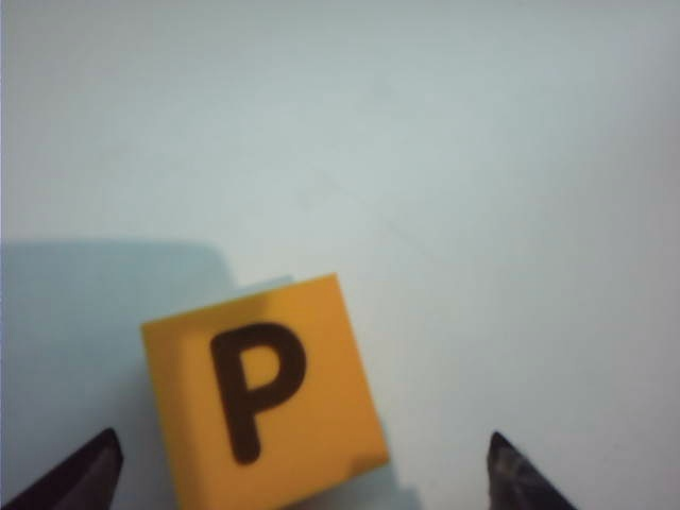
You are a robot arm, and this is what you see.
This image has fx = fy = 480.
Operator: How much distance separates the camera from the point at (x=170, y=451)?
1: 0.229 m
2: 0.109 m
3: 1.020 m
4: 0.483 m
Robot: 2
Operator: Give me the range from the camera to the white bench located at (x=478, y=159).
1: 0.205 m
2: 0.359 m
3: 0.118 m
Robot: 1
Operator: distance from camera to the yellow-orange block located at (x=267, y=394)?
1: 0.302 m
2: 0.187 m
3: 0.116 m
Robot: 3
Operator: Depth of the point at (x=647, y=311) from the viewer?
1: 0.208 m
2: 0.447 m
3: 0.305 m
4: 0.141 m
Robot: 1
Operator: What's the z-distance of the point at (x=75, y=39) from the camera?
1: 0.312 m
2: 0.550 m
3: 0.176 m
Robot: 3
